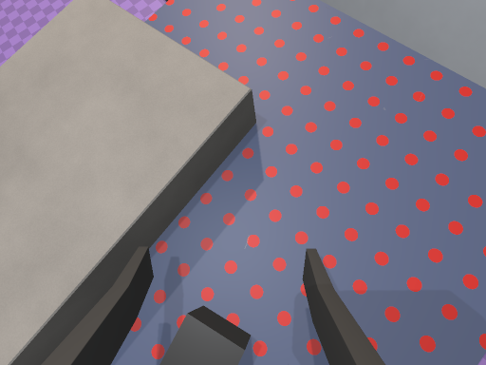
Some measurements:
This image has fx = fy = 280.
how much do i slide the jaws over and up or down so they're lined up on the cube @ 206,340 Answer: Slide 0.9cm to the left and 2.2cm down.
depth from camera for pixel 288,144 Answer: That's 19.5cm.
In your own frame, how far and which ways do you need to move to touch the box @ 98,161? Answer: You'd move 7.5cm to the left, 4.6cm up and 3.2cm forward.
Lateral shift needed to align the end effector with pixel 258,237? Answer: Just about 1.8cm to the right.
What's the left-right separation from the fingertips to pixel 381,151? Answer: About 9.8cm to the right, I think.
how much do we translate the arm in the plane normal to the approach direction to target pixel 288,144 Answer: You'd go 3.8cm to the right and 4.4cm up.
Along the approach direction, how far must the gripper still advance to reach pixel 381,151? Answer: Looks like 6.0cm.
